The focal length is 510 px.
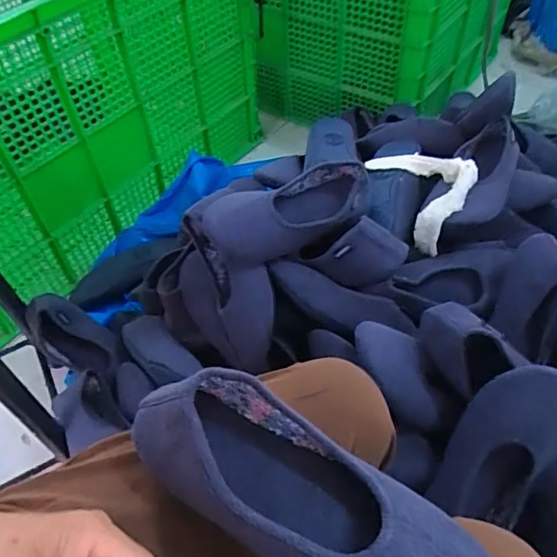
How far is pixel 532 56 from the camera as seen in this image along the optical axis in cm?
160.6

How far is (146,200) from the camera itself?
3.939 feet

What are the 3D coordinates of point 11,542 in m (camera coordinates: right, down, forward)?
(-0.113, 0.111, 0.215)

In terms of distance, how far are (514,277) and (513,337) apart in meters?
0.079

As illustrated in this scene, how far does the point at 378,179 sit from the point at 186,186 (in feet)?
1.709

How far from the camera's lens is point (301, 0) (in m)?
1.181

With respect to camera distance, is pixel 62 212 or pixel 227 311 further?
pixel 62 212

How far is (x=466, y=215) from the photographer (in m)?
0.697

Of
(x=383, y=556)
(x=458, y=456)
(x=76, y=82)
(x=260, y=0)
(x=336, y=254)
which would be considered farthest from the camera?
(x=260, y=0)

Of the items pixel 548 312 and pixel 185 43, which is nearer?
pixel 548 312

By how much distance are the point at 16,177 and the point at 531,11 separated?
167.3cm

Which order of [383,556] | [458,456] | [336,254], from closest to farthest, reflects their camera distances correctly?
[383,556] → [458,456] → [336,254]

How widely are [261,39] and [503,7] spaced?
30.17 inches

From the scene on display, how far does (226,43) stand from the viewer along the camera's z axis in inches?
45.85

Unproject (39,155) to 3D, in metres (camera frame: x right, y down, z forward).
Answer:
(-0.425, -0.219, 0.892)

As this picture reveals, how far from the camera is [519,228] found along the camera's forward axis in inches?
30.54

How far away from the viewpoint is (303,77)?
1.315 meters

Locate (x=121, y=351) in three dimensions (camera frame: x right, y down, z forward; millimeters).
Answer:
(-258, 120, 831)

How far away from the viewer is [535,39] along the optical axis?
159.0 centimetres

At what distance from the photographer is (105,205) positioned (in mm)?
1081

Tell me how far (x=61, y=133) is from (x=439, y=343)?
74.2 centimetres

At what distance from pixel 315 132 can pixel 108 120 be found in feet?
1.336

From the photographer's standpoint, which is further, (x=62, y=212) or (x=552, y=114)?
(x=552, y=114)
